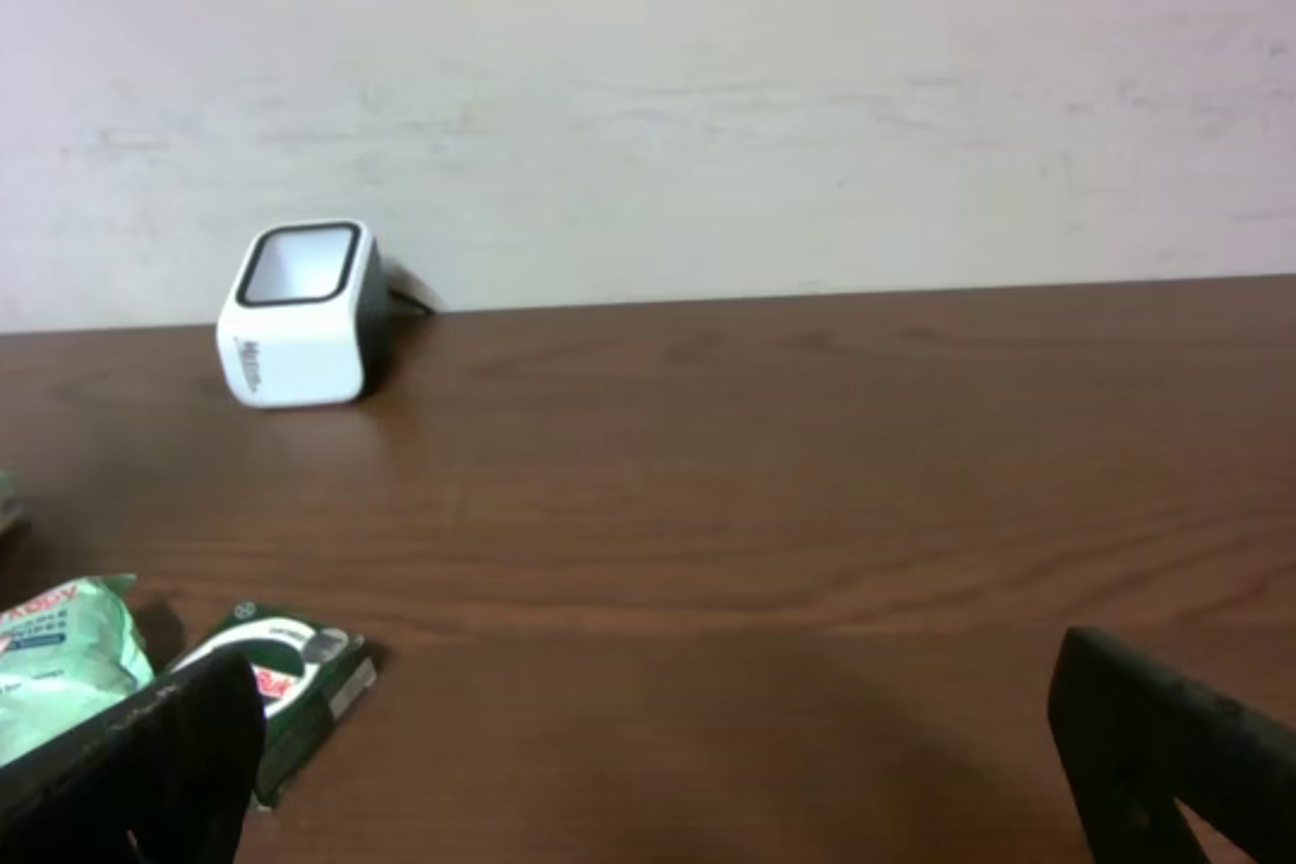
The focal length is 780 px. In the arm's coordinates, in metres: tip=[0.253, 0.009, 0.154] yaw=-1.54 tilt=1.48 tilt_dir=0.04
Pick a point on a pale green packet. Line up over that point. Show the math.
Pale green packet: pixel (46, 663)
Where the gripper would land: below the image
Gap right in the image ~ -0.225 m
Gap up in the image ~ 0.134 m
Image right, in the arm's axes = (cos(yaw), sin(yaw)) = (cos(-1.54), sin(-1.54)) = (0.031, -1.000)
Image up, in the arm's axes = (-sin(yaw), cos(yaw)) = (1.000, 0.031)
Move = gap right * image right + gap up * image up = -0.225 * (0.031, -1.000) + 0.134 * (1.000, 0.031) = (0.127, 0.229) m
Target = tip + move = (0.253, 0.009) + (0.127, 0.229) = (0.380, 0.238) m
Distance to move = sqrt(0.127**2 + 0.229**2) = 0.262 m
Lined up before the move (within 0.02 m)? 0.262 >= 0.02, so no
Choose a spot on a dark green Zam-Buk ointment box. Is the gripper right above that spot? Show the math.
Dark green Zam-Buk ointment box: pixel (313, 663)
Where the gripper would land: below the image
Gap right in the image ~ -0.130 m
Gap up in the image ~ 0.138 m
Image right, in the arm's axes = (cos(yaw), sin(yaw)) = (cos(-1.54), sin(-1.54)) = (0.031, -1.000)
Image up, in the arm's axes = (-sin(yaw), cos(yaw)) = (1.000, 0.031)
Move = gap right * image right + gap up * image up = -0.130 * (0.031, -1.000) + 0.138 * (1.000, 0.031) = (0.134, 0.134) m
Target = tip + move = (0.253, 0.009) + (0.134, 0.134) = (0.387, 0.143) m
Distance to move = sqrt(0.134**2 + 0.134**2) = 0.190 m
Lined up (within 0.02 m)? 0.190 >= 0.02, so no
